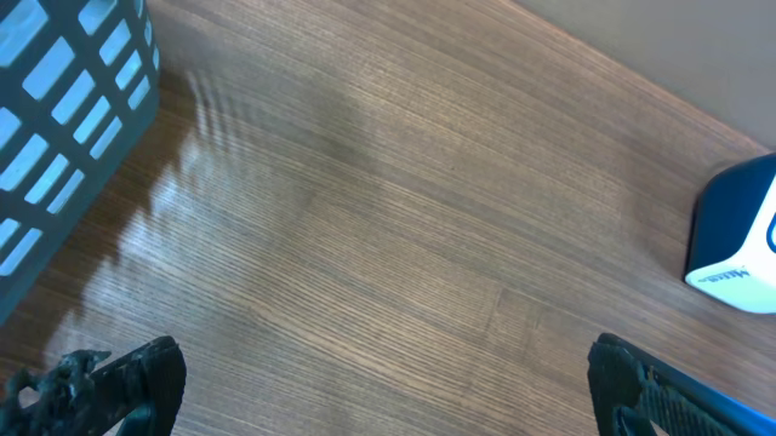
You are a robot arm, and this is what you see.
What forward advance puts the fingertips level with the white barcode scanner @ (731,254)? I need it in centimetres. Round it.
20
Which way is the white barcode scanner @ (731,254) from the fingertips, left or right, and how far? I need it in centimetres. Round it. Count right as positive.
+27
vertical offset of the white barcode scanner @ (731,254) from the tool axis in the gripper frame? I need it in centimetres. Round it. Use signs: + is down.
+9
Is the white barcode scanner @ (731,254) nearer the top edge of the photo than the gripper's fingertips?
yes
